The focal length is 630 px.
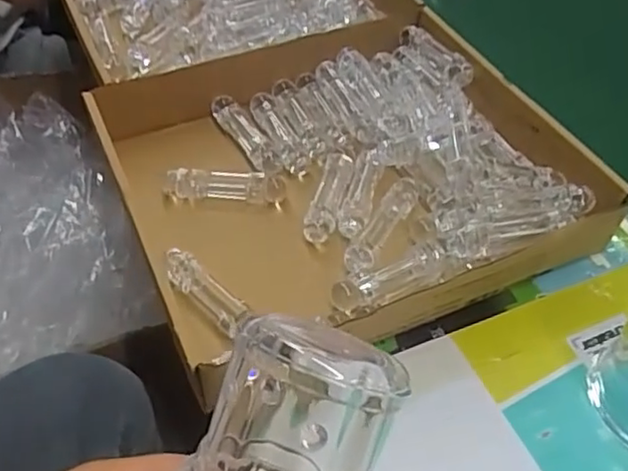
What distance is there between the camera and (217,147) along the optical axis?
522mm

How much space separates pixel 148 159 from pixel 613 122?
0.69 metres

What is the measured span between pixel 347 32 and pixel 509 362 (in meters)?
0.32

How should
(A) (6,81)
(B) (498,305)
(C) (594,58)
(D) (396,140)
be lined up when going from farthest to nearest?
(C) (594,58) → (A) (6,81) → (D) (396,140) → (B) (498,305)

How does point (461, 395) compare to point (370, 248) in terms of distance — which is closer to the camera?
point (461, 395)

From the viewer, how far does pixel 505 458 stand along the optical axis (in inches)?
14.39

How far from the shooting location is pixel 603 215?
425 mm

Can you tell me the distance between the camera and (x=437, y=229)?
45.4 cm

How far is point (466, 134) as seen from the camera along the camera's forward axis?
1.631 feet

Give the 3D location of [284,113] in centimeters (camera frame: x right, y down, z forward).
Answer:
(-2.6, -10.8, 55.8)

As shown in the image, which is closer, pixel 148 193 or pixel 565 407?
pixel 565 407

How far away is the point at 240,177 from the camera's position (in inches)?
18.87

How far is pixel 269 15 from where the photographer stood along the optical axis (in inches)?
23.52

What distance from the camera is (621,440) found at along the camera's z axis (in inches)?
14.85

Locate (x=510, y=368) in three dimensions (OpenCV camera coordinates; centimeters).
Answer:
(12.5, 8.5, 40.5)

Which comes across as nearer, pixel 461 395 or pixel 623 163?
pixel 461 395

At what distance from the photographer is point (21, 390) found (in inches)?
18.86

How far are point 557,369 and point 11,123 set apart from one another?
561mm

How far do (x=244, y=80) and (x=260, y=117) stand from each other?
0.115 feet

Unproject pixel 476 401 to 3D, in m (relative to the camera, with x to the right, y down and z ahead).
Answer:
(0.098, 0.100, 0.384)

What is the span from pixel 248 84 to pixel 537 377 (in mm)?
327

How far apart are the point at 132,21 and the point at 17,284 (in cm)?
28.1

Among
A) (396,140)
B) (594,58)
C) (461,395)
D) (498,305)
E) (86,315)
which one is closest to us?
(461,395)
